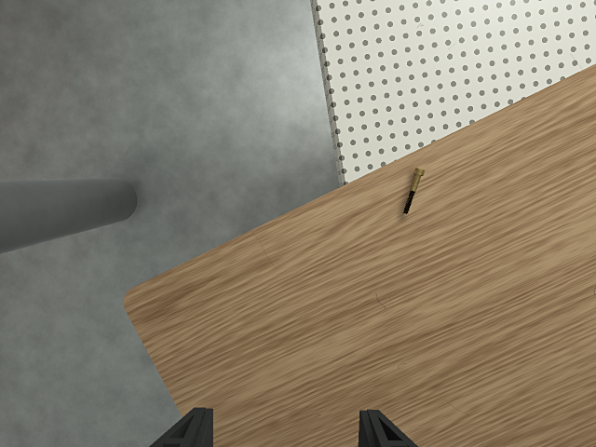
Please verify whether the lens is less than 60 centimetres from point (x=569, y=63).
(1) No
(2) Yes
2
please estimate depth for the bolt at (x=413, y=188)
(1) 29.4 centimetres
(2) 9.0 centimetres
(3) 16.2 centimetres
1
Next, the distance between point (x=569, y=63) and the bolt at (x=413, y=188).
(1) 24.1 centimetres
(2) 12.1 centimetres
2
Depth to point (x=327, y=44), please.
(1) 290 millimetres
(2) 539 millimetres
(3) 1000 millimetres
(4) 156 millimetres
1
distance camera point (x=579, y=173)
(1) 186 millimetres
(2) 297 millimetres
2
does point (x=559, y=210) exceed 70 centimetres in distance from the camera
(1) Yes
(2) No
2
